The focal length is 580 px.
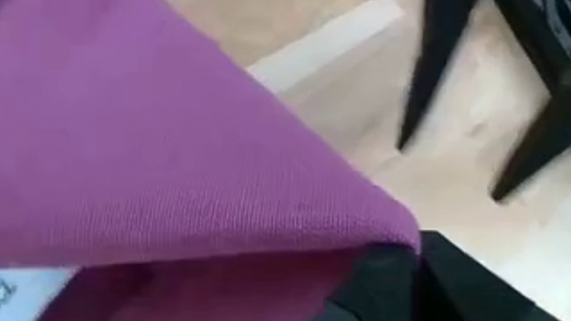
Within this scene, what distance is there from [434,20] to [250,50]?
0.308 ft

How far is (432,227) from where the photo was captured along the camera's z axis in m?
0.29

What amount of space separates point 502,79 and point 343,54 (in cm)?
13.5

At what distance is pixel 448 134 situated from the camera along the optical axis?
1.057ft

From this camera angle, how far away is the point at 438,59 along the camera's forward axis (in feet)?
0.68

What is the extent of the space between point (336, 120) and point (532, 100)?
178mm

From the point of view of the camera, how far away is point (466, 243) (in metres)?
0.30

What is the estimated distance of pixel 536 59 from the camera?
39.2 cm

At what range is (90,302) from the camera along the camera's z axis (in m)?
0.19

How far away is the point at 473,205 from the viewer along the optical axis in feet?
1.03

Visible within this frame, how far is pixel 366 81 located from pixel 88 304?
175 millimetres

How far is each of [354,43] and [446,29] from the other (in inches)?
4.10

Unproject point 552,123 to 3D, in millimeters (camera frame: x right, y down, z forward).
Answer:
(101, -14, 206)

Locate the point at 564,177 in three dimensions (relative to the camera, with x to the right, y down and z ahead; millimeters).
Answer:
(192, 12, 375)

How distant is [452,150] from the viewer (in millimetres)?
320

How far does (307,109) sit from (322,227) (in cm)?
17.6

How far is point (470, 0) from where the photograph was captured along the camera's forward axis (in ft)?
0.64

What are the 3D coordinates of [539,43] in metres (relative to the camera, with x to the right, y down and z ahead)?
(0.180, -0.083, 0.387)
